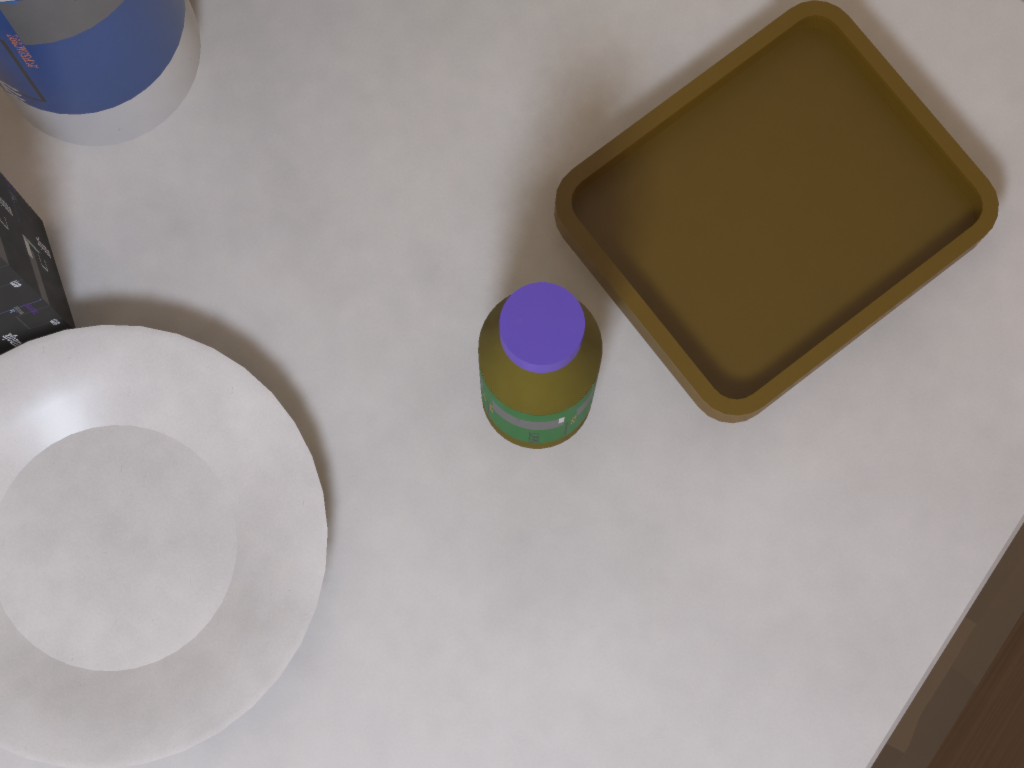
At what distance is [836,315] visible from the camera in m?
0.782

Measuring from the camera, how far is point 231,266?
0.789 metres

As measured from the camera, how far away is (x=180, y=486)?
0.766 m

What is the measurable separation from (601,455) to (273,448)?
0.443ft

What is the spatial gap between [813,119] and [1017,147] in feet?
0.291

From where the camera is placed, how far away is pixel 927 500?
769 mm

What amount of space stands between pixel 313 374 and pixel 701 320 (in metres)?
0.164

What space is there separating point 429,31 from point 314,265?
0.379 ft

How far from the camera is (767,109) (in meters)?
0.800

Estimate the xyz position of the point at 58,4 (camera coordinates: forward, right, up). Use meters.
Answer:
(0.660, -0.161, 0.134)

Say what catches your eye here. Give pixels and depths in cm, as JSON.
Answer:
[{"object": "bottle", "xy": [539, 365], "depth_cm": 65.0}, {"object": "tray", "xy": [774, 210], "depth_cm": 79.1}]

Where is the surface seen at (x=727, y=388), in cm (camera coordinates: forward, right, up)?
(77.6, 9.0, -0.2)

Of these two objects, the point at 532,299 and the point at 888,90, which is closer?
the point at 532,299

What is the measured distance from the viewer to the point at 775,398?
0.766 metres

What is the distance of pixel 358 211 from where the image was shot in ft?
2.605

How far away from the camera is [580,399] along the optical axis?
698 mm

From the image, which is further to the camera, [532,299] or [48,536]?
[48,536]
